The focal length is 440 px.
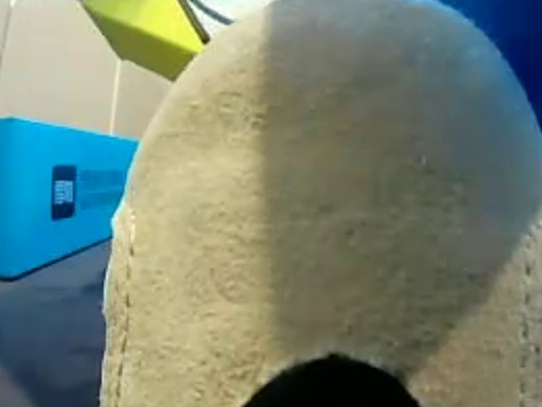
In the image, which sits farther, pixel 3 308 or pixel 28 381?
pixel 3 308

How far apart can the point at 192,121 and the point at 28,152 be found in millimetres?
362

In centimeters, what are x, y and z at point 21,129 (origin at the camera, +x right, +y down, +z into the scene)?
(-22.2, -6.9, 34.2)

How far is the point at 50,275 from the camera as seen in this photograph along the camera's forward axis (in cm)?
37.2

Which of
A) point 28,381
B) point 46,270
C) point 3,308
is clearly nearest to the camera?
point 28,381

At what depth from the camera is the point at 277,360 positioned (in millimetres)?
54

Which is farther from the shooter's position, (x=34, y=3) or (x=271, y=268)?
(x=34, y=3)

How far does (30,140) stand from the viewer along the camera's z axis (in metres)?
0.36

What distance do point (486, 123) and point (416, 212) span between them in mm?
18

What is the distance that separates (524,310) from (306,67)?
1.83 inches

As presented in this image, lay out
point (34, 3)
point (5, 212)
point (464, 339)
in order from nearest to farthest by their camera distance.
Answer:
1. point (464, 339)
2. point (5, 212)
3. point (34, 3)

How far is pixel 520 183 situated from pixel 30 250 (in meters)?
0.41

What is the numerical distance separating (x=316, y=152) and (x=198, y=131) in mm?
18

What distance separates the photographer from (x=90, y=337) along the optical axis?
9.61 inches

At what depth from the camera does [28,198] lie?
362mm

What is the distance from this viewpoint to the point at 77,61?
240.7cm

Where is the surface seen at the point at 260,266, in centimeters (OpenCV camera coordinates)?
(-0.1, 0.8, 5.7)

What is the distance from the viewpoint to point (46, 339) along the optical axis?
231 mm

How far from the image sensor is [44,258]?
1.305 feet

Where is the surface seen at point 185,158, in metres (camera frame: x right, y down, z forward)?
(-0.013, -0.007, 0.064)

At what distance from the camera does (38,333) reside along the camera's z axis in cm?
23.9

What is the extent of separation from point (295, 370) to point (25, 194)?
1.257 feet
